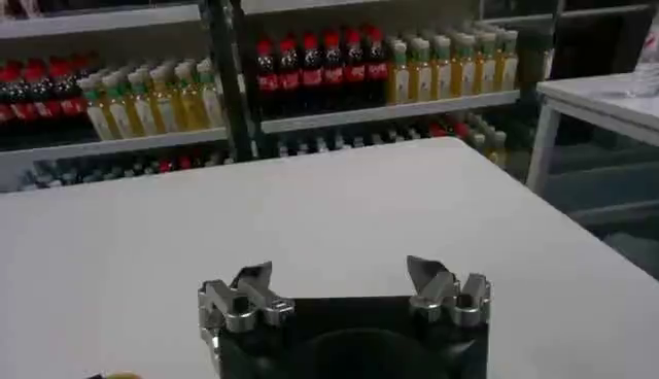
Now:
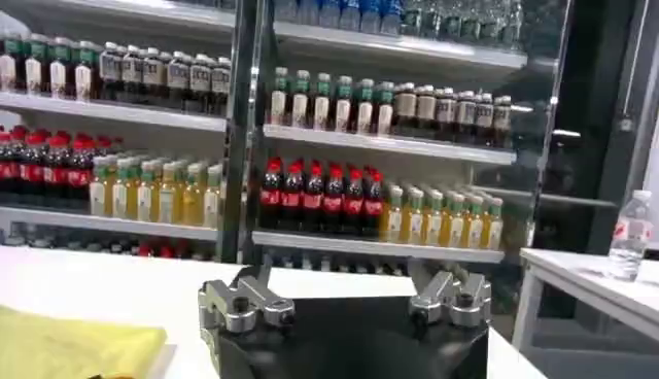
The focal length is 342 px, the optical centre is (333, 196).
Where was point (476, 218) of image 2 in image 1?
[488, 59]
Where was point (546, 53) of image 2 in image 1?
out of view
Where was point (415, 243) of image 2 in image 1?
[426, 99]
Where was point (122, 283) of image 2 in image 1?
[157, 202]
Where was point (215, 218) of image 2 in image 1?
[220, 117]
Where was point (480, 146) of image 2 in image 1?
out of view
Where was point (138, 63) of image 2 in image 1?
out of view
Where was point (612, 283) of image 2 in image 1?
[633, 103]
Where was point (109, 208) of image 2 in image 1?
[115, 130]
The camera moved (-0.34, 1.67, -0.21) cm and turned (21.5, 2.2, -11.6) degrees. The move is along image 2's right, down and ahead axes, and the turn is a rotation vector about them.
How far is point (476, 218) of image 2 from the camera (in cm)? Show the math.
In image 1: (488, 59)
Lens distortion: small
Corrected for the turn = (488, 59) rotated by (-21.5, -2.2, 11.6) degrees = (474, 224)
Parallax in y = 224 - 218 = 6 px, too small to triangulate
Depth ~ 119.9 cm
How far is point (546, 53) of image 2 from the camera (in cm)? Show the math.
In image 1: out of view, so can't triangulate
Depth ~ 111.3 cm
